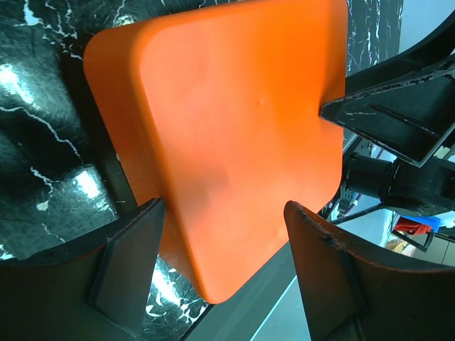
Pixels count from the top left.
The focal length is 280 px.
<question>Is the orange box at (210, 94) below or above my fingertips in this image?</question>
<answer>above</answer>
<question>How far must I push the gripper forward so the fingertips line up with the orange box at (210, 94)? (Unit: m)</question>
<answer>0.038</answer>
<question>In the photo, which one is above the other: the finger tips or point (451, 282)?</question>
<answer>the finger tips</answer>
